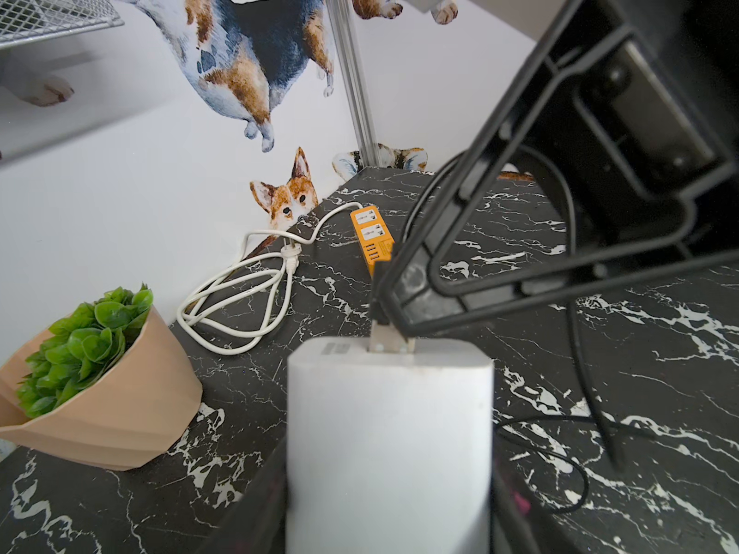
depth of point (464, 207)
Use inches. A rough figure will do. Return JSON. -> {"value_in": 3}
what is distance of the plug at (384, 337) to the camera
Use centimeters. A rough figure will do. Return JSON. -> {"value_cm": 8}
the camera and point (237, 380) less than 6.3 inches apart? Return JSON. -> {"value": false}
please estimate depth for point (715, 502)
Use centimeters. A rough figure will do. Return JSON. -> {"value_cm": 21}
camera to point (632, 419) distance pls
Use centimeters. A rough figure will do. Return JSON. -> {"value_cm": 25}
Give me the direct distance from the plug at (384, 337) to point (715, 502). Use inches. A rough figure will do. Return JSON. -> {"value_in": 12}
